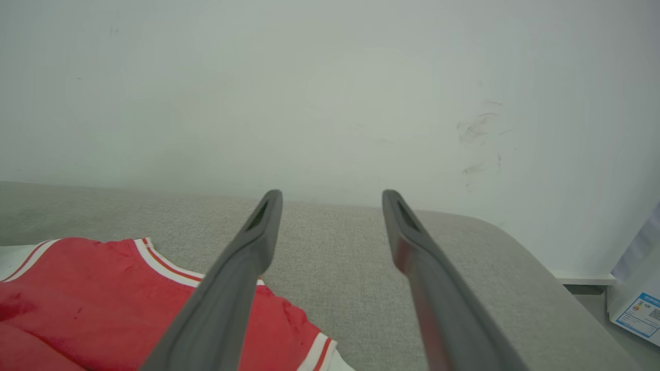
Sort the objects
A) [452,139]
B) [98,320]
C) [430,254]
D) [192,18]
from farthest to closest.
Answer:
[452,139], [192,18], [98,320], [430,254]

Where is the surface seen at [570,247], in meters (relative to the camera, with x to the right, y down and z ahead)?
(0.655, 0.178, 0.647)

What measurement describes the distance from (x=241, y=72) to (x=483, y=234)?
51.4 centimetres

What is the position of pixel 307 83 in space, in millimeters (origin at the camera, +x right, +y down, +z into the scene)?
(-43, -194, 492)

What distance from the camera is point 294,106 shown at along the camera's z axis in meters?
0.510

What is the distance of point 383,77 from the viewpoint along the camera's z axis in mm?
484

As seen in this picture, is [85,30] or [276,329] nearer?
[276,329]

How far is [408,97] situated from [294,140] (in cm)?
25.0

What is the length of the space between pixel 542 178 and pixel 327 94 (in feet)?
1.726

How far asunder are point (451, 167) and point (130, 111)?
70.9 centimetres

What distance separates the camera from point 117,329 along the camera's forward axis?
0.185 m

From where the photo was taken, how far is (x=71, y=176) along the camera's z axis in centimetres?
58.7

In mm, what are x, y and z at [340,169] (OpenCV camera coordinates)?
(26, -29, 566)

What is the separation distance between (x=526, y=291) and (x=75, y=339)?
0.429 metres

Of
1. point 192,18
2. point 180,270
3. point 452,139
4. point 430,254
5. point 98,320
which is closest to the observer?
point 430,254

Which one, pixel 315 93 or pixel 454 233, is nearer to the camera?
pixel 454 233

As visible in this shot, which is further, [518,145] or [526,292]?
[518,145]

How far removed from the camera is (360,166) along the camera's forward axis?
0.562 meters

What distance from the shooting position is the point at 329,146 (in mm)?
544

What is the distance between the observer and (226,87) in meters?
0.497

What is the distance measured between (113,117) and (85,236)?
0.365m

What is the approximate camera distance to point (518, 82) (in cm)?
47.9

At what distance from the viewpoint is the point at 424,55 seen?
46.6 cm
